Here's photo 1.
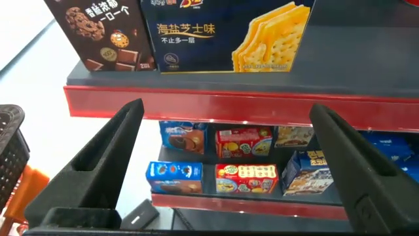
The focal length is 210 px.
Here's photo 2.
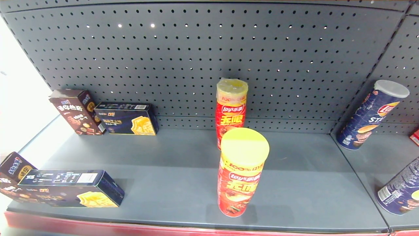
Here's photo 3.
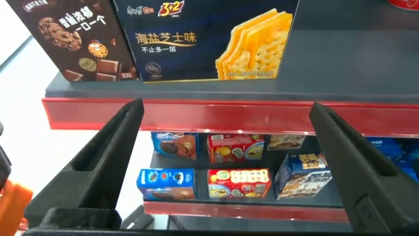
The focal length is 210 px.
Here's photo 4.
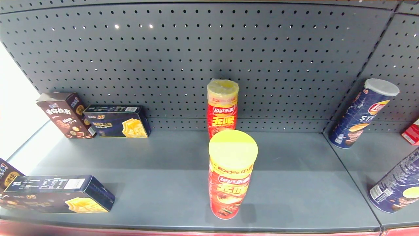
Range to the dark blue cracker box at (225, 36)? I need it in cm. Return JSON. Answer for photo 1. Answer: {"value_cm": 22.4}
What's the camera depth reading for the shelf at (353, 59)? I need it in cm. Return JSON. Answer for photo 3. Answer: {"value_cm": 27.9}
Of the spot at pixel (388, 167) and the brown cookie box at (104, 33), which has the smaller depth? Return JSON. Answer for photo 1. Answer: {"value": "spot at pixel (388, 167)"}
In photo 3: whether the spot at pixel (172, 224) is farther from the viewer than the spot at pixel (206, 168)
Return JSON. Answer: {"value": true}
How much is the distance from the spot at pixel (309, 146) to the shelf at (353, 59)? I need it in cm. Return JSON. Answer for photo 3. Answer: {"value_cm": 37.2}
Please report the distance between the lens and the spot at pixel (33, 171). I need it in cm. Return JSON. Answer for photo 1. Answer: {"value_cm": 34.9}
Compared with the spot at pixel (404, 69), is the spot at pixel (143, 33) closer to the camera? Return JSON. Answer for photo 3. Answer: {"value": true}
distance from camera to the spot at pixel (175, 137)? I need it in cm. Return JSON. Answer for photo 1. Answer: {"value_cm": 61.6}
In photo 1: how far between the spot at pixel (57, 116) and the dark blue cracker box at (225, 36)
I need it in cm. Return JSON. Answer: {"value_cm": 157.1}
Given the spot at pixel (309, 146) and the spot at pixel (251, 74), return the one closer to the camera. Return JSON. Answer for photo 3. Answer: {"value": "spot at pixel (251, 74)"}
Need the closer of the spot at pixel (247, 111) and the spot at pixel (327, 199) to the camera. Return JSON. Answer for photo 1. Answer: {"value": "spot at pixel (247, 111)"}
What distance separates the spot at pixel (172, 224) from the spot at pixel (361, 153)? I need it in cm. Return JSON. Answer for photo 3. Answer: {"value_cm": 95.8}
